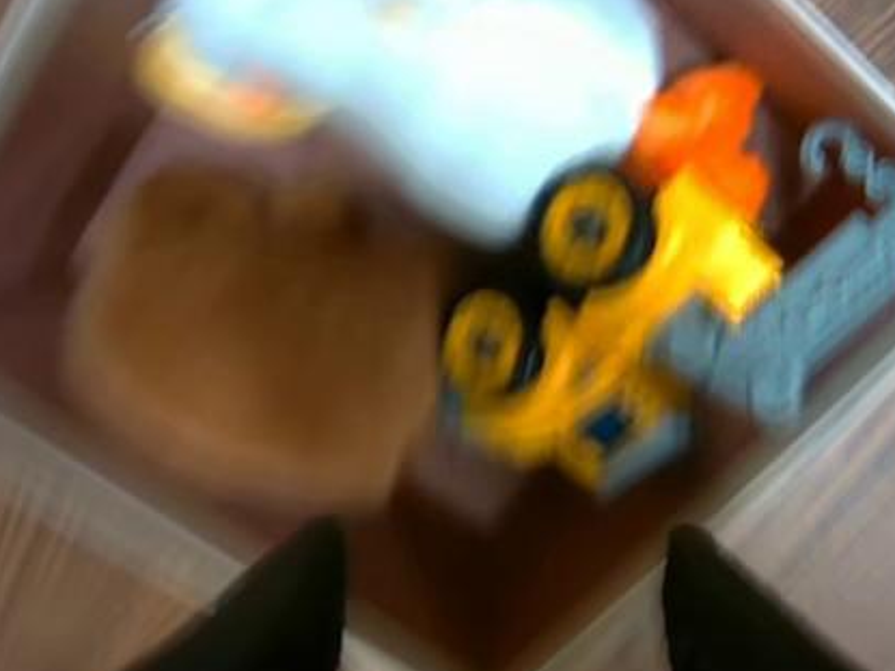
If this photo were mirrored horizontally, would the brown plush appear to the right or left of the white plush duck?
right
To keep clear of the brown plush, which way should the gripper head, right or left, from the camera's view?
right
